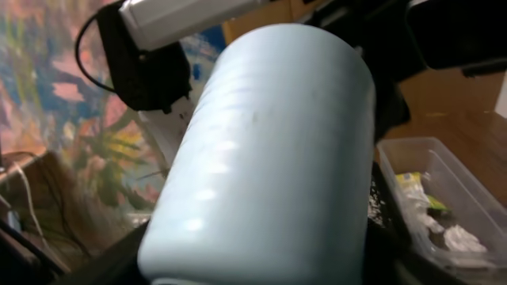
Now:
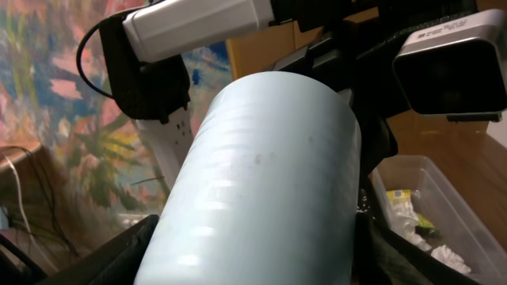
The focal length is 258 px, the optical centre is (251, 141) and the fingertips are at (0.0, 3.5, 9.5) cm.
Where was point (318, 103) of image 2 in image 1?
[323, 53]
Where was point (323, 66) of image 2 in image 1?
[331, 25]
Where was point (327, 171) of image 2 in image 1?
[334, 125]
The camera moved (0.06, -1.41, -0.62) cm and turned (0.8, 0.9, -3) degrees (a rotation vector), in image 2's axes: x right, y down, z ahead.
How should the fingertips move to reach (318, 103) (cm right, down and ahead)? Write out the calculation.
Match in image 1: (323, 53)
Lens distortion: small
Without the rotation = (323, 53) rotated by (-0.8, -0.9, 3) degrees = (323, 61)
Disparity in y = 61 − 103 = -42 px
Pixels from centre = 61 − 141 = -80 px
Depth = (focal length × move down − pixels from centre × move ahead) ÷ disparity = (258 × (-1.41) − (-80) × (-0.62)) ÷ (-42) = (-363.78 − 49.6) ÷ (-42) = -413.38 ÷ (-42) = 9.8 cm
Right of the camera = (x − centre x) × depth ÷ focal length = (318 − 251) × 9.8 ÷ 258 = 2.5 cm
Down from the camera = (y − centre y) × depth ÷ focal length = (103 − 141) × 9.8 ÷ 258 = -1.4 cm
From the fingertips = (right, down, depth) − fingertips = (2.5, -1.4, 9.8) − (0.0, 3.5, 9.5) = (2.5, -4.9, 0.3) cm
Between the fingers? no
